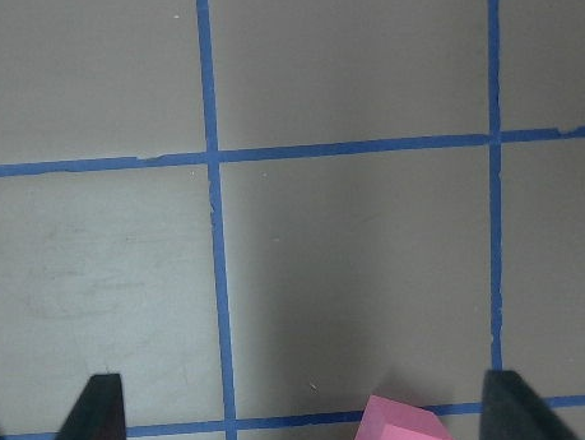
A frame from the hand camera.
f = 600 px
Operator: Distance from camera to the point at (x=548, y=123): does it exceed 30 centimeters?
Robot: Yes.
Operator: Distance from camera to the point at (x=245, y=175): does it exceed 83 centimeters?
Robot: No.
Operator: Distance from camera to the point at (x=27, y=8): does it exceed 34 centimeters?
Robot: Yes.
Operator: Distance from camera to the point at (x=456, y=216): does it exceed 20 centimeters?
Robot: Yes.
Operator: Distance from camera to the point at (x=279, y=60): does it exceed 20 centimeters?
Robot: Yes.
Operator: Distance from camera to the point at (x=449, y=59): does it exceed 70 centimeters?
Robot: No.
